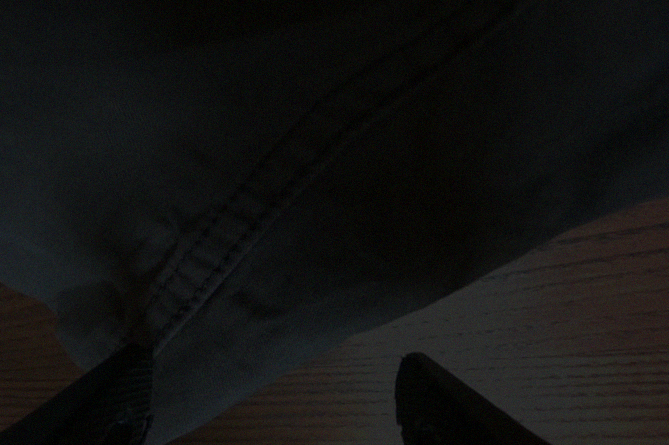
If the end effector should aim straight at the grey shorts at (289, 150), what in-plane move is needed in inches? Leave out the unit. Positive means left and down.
-0.1, -1.7
